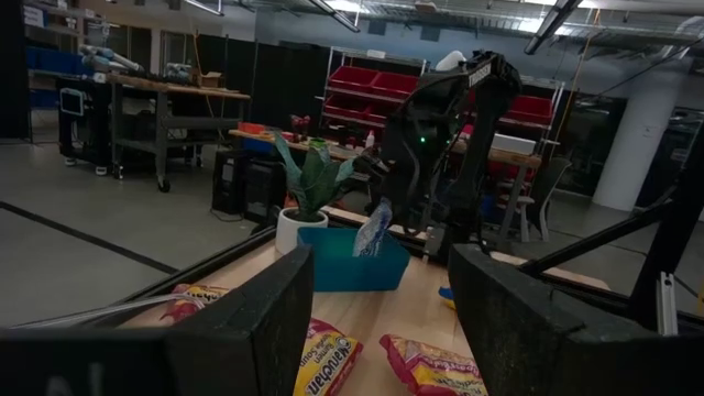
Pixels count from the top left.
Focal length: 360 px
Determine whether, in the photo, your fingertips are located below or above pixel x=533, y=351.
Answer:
above
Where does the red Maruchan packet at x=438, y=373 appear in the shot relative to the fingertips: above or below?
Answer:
below
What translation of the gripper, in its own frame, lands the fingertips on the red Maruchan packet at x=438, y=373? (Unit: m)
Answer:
right: 0.079 m, down: 0.247 m, forward: 0.197 m
